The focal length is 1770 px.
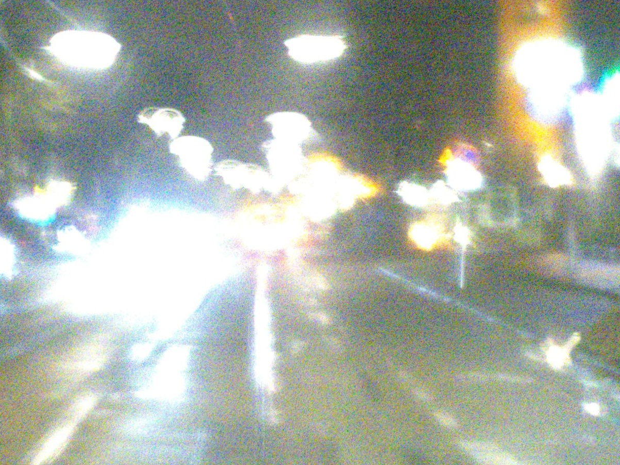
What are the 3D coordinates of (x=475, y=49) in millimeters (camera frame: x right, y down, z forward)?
(3738, -4114, 40129)

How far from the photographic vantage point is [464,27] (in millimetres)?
39918

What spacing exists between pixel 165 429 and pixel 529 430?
2956 mm

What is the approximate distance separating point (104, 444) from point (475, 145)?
28.3 metres

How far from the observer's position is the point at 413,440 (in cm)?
1313

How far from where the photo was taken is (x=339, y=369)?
65.5 feet

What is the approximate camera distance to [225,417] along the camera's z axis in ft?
48.1

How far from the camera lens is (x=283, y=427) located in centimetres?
1403

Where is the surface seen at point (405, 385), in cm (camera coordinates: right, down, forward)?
(96, 152, 1770)

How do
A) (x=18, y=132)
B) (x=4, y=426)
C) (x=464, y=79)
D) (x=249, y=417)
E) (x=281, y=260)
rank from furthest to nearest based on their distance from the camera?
1. (x=281, y=260)
2. (x=18, y=132)
3. (x=464, y=79)
4. (x=249, y=417)
5. (x=4, y=426)

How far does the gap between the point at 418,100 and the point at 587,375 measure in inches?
810

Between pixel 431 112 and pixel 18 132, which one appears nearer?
pixel 431 112

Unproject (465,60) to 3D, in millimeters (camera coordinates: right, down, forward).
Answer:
(3505, -3858, 40078)

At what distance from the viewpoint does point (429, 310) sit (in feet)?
132

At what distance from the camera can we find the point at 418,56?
40138 mm

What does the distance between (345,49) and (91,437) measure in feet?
170

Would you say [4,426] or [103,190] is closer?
[4,426]

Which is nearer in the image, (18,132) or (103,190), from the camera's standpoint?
(18,132)

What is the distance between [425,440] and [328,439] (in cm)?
81

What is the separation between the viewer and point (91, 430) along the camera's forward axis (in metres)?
13.7

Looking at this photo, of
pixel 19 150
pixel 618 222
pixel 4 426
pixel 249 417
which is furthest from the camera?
pixel 19 150

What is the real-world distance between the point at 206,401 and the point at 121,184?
189ft

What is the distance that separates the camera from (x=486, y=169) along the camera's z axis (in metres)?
40.3
